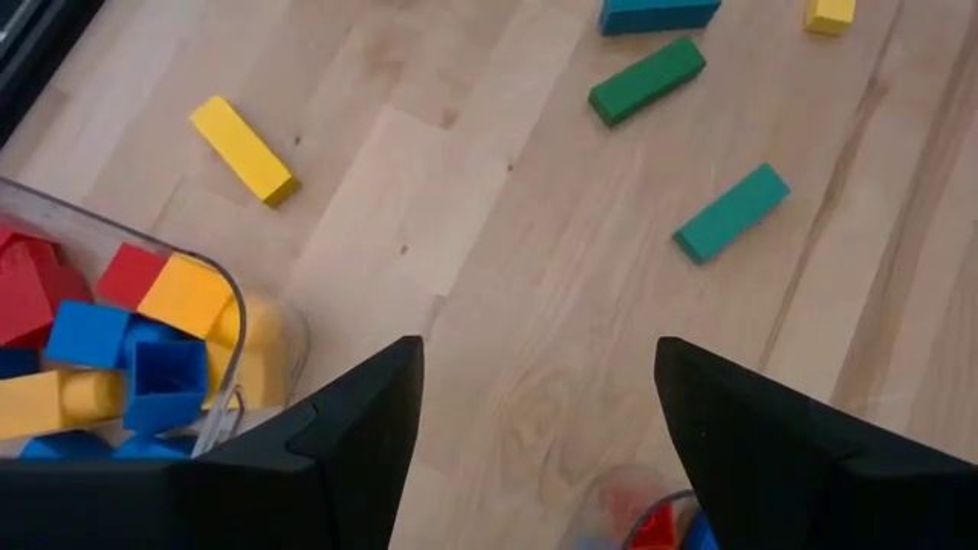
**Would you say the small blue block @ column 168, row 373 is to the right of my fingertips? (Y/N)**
N

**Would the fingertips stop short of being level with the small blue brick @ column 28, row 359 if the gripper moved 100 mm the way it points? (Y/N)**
Y

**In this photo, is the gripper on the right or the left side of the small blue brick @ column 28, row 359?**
right

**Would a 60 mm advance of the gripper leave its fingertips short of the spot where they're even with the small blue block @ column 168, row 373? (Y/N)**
Y

